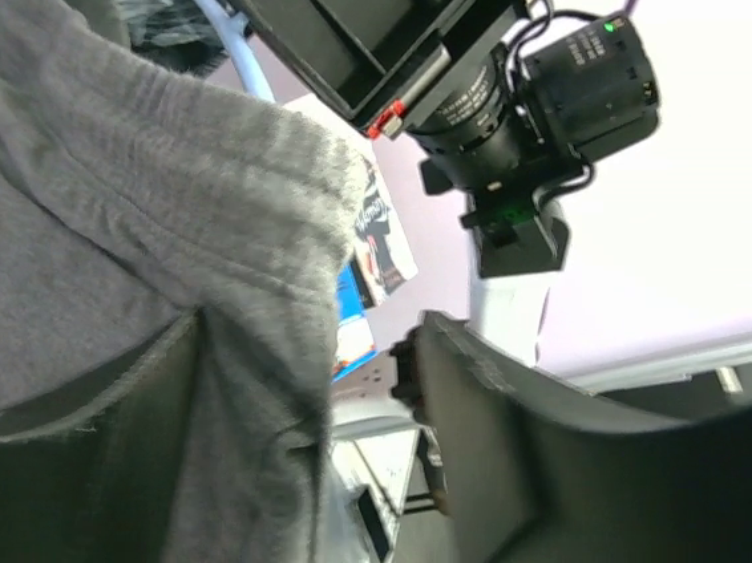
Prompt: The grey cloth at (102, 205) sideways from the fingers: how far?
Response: left: 5.6 centimeters

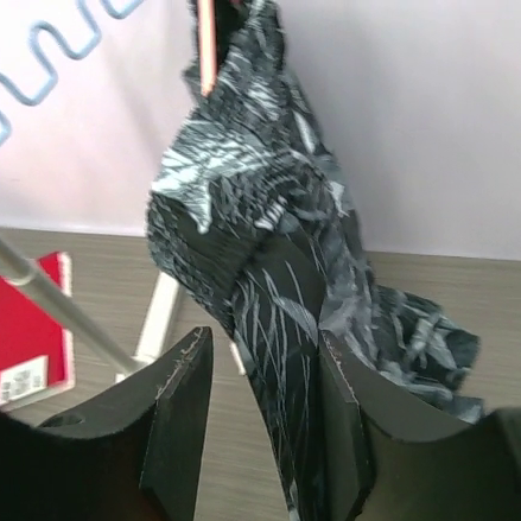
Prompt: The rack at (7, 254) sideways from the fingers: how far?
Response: left: 19.8 centimeters

